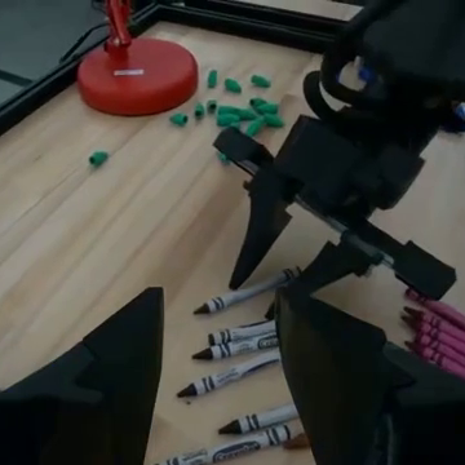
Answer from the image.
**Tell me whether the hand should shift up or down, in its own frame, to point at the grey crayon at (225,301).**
Move the gripper down.

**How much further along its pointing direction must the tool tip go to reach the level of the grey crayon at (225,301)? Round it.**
Something like 18 cm.

